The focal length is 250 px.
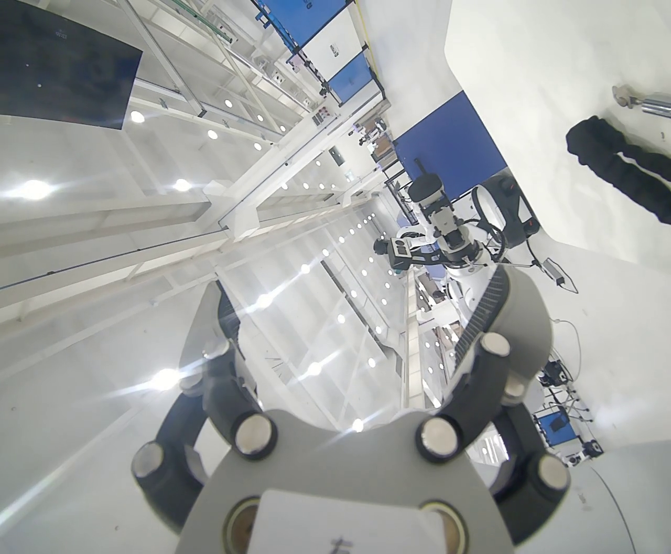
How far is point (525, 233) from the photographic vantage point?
1.841 m

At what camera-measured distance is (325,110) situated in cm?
489.8

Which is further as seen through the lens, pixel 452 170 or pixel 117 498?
pixel 117 498

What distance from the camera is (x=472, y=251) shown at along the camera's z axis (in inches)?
16.75

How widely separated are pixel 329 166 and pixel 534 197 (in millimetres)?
7550

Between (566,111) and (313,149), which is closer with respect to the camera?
(566,111)

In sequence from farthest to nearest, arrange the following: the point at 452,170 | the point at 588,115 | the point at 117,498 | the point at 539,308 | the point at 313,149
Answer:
the point at 313,149
the point at 117,498
the point at 452,170
the point at 588,115
the point at 539,308

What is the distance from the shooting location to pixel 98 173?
11.640 ft

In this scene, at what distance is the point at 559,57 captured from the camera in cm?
32.9

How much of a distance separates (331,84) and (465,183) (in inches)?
167.61

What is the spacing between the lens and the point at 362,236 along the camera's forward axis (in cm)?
828.5

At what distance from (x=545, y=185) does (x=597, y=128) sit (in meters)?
0.277

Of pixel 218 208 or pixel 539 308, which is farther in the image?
pixel 218 208

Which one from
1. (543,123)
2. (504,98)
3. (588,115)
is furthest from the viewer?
(504,98)

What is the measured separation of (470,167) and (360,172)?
6.586 metres

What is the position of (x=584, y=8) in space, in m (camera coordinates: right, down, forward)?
(0.275, -0.286, 0.246)

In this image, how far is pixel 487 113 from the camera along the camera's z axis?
2.105 ft

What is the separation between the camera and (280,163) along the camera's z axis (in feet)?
16.511

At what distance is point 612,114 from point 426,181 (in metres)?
0.249

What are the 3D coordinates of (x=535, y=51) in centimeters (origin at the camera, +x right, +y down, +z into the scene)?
(30.1, -32.6, 36.5)

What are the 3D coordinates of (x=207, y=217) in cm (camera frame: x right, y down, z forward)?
(-279.8, -92.6, 522.3)

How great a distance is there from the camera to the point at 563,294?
6.211 feet

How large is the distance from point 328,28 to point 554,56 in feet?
14.458
